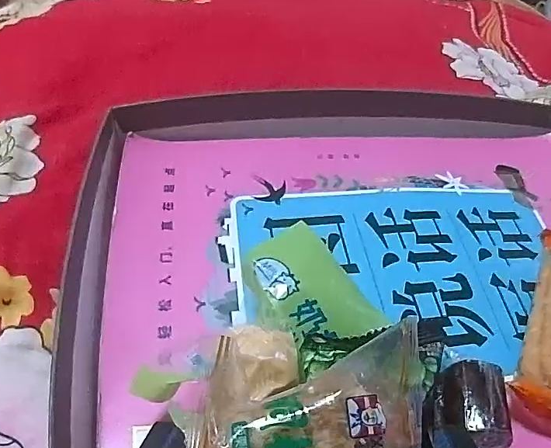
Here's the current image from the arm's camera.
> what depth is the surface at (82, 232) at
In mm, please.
approximately 190 mm
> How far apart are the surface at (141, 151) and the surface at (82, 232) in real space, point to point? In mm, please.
approximately 76 mm
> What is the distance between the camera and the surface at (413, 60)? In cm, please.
approximately 38.1 cm
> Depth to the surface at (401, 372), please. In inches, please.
approximately 5.5 in
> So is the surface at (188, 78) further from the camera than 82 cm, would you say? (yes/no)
no
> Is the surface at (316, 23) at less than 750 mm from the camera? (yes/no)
yes
